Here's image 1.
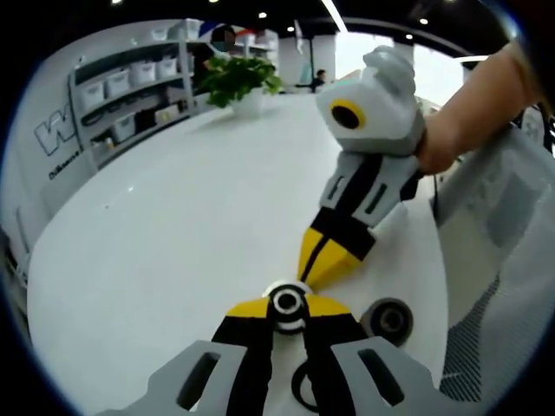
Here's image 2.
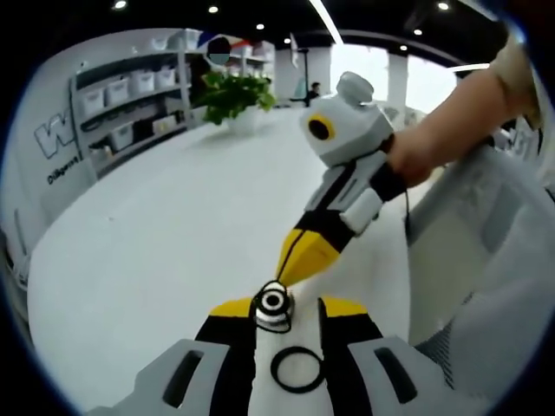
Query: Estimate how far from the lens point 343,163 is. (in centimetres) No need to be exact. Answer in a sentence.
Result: Looking through the camera, point 343,163 is about 18 centimeters away.
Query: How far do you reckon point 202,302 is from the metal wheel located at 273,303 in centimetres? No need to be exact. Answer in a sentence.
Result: A straight line from point 202,302 to the metal wheel located at 273,303 would be 8 centimeters long.
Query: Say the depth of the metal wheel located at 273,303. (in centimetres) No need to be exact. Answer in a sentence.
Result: Judging by eye, the metal wheel located at 273,303 is 16 centimeters from the camera.
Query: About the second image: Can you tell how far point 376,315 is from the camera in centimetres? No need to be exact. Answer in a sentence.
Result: The camera depth at point 376,315 is 15 centimeters.
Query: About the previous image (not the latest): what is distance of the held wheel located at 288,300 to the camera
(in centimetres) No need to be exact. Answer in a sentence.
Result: The range from the camera to the held wheel located at 288,300 is 12 centimeters.
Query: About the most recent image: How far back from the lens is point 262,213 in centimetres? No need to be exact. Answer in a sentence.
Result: Point 262,213 lies at roughly 30 centimeters from the camera.
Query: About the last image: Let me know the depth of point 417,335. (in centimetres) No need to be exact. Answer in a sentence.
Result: The estimated depth of point 417,335 from the camera is 14 centimeters.
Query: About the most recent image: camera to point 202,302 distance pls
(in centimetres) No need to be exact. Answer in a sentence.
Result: Along the camera's viewing axis, point 202,302 is 17 centimeters out.
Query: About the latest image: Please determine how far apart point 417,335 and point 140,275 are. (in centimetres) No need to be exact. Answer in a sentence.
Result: Point 140,275 lies at a distance from point 417,335 of about 38 centimeters.
